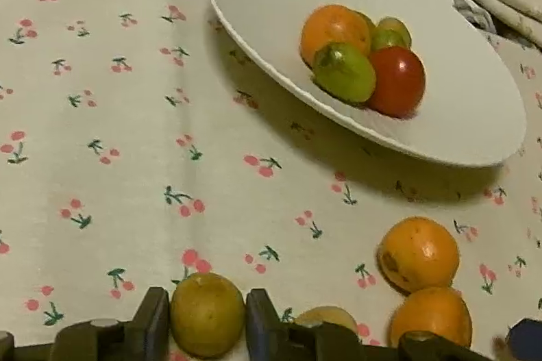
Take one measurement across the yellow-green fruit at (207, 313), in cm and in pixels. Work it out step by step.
Actual size ≈ 2.9 cm
Edge pixels: (207, 272), (207, 358)
Size in pixels = 358 - 272 = 86 px
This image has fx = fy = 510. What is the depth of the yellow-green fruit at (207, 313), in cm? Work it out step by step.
Depth = focal length * actual size / size in pixels = 510 * 2.9 / 86 = 17.2 cm
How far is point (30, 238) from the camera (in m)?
0.178
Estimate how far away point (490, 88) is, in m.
0.294
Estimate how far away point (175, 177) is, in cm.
21.3
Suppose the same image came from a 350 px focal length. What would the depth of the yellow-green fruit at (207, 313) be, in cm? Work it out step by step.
Depth = focal length * actual size / size in pixels = 350 * 2.9 / 86 = 11.8 cm
